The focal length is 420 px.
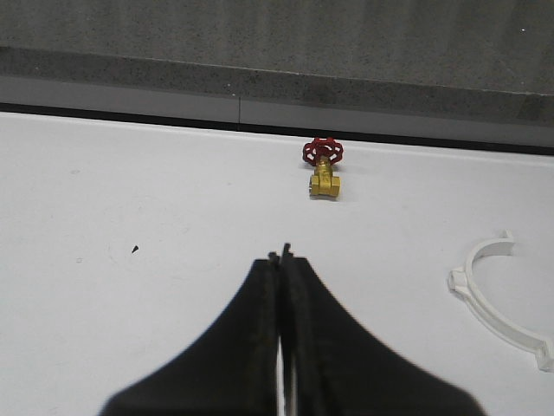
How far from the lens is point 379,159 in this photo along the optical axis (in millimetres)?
581

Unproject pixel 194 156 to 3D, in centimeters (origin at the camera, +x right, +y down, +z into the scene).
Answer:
(-10.9, -4.2, 55.3)

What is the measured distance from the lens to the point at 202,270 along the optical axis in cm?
41.4

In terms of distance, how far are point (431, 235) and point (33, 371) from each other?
399 mm

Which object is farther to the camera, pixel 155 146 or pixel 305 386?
pixel 155 146

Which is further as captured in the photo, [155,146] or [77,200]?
[155,146]

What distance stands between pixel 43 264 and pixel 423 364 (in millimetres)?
355

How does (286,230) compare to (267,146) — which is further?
(267,146)

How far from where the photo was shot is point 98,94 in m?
0.580

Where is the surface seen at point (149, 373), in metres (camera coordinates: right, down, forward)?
(-0.101, 0.144, 0.335)

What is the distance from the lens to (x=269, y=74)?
54.9 centimetres

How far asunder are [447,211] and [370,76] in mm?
196

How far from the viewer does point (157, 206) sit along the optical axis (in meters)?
0.476

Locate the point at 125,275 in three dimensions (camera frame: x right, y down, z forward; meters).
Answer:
(-0.144, 0.082, 0.403)

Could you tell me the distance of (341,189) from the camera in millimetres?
526

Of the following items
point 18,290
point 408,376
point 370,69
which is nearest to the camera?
point 408,376

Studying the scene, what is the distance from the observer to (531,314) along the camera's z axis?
15.95 inches

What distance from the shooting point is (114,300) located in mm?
382

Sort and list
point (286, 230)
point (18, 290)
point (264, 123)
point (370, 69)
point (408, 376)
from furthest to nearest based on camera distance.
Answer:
point (264, 123) → point (370, 69) → point (286, 230) → point (18, 290) → point (408, 376)

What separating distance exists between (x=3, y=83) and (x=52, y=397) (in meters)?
0.439

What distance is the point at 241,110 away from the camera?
1.944 feet

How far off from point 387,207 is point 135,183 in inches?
11.82

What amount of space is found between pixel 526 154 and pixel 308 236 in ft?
1.228
